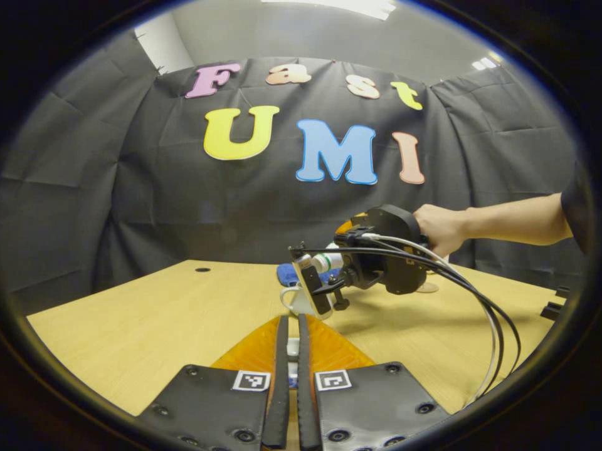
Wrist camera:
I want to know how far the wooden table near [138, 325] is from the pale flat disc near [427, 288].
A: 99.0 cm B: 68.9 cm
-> B
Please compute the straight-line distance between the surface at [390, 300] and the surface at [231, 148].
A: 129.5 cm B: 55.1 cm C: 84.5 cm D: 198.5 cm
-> C
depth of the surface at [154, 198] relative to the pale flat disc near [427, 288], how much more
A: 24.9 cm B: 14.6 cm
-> A
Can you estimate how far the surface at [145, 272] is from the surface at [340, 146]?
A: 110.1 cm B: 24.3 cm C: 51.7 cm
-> A
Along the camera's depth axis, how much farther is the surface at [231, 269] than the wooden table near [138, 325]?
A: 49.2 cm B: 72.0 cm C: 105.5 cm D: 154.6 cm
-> A
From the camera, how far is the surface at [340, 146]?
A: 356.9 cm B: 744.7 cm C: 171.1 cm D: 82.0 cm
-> D
